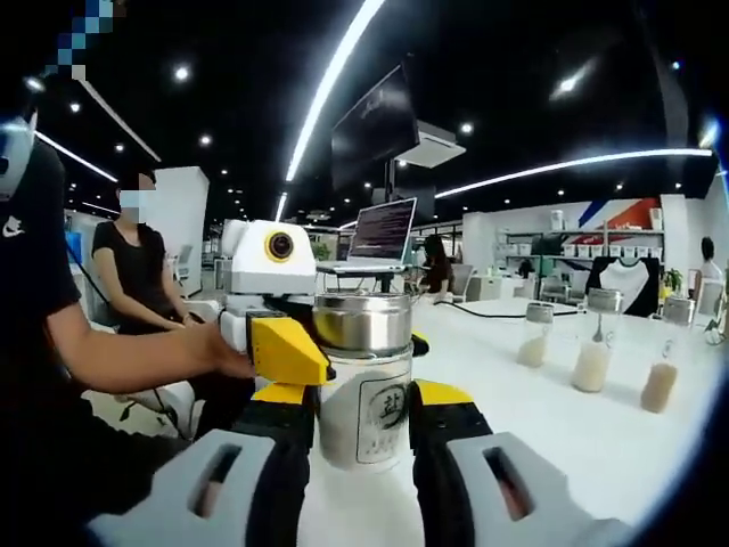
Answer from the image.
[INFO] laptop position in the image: (383,233)
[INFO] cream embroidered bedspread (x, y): cream embroidered bedspread not found
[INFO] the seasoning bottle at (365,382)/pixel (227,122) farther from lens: pixel (227,122)
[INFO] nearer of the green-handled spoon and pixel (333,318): can't see any green-handled spoon
